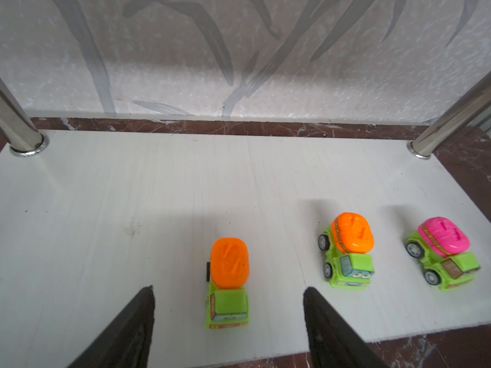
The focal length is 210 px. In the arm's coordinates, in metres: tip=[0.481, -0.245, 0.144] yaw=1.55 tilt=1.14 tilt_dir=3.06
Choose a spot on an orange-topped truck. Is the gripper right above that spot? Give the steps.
Orange-topped truck: at (229, 279)
Spot straight below the gripper: (220, 316)
Offset right in the picture ≈ 0.005 m
Offset up in the picture ≈ 0.017 m
Picture right, in the arm's axes = (cos(yaw), sin(yaw)) = (cos(1.55), sin(1.55)) = (0.021, 1.000)
Picture up, in the arm's axes = (-sin(yaw), cos(yaw)) = (-1.000, 0.021)
Move = offset right * picture right + offset up * picture up = 0.005 * (0.021, 1.000) + 0.017 * (-1.000, 0.021) = (-0.017, 0.005) m
New position = tip + move = (0.481, -0.245) + (-0.017, 0.005) = (0.464, -0.240) m
Distance to move = sqrt((-0.017)^2 + 0.005^2) = 0.018 m
Lined up (within 0.02 m)? 0.018 < 0.02, so yes
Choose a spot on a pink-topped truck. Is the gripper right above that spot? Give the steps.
Pink-topped truck: at (443, 254)
Spot straight below the gripper: (220, 316)
Offset right in the picture ≈ 0.184 m
Offset up in the picture ≈ 0.043 m
Picture right, in the arm's axes = (cos(yaw), sin(yaw)) = (cos(1.55), sin(1.55)) = (0.021, 1.000)
Picture up, in the arm's axes = (-sin(yaw), cos(yaw)) = (-1.000, 0.021)
Move = offset right * picture right + offset up * picture up = 0.184 * (0.021, 1.000) + 0.043 * (-1.000, 0.021) = (-0.039, 0.185) m
New position = tip + move = (0.481, -0.245) + (-0.039, 0.185) = (0.442, -0.060) m
Distance to move = sqrt((-0.039)^2 + 0.185^2) = 0.189 m
Lined up (within 0.02 m)? 0.189 >= 0.02, so no
